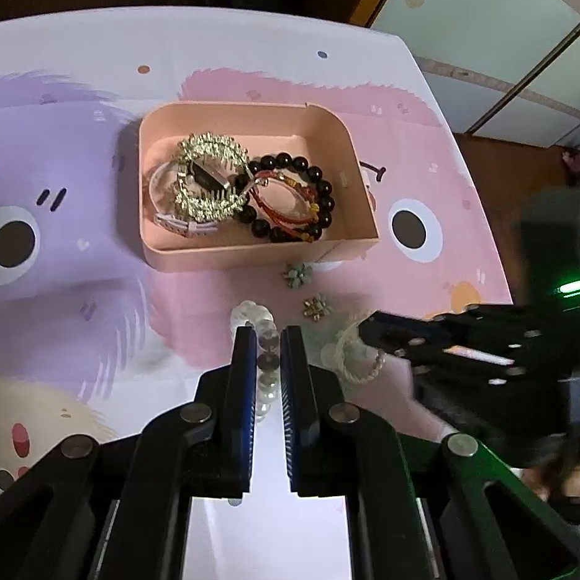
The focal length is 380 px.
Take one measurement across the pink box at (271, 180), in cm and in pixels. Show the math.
True size ≈ 18.3 cm
Edge pixels: (139, 189), (362, 174)
Size in the image = √((362 - 139)² + (189 - 174)²) = 224 px
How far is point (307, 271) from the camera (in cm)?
31.4
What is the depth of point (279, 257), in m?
0.29
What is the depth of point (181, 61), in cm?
36.7
